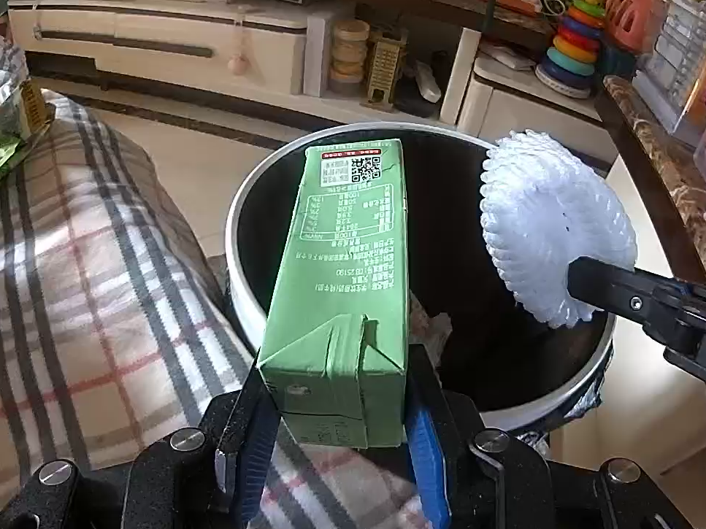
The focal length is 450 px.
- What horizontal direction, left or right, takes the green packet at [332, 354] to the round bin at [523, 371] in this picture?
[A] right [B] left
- [A]
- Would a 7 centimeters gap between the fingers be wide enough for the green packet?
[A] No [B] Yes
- [B]
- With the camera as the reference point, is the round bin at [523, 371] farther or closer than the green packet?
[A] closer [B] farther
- [B]
